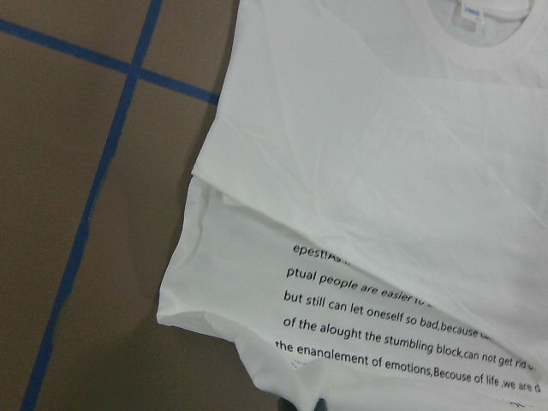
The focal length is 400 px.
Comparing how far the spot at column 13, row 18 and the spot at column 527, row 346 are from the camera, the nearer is the spot at column 13, row 18.
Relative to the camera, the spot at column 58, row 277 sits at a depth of thirty-two centimetres.
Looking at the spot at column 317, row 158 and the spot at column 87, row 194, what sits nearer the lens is the spot at column 87, row 194.
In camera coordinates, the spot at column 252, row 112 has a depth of thirty-seven centimetres.
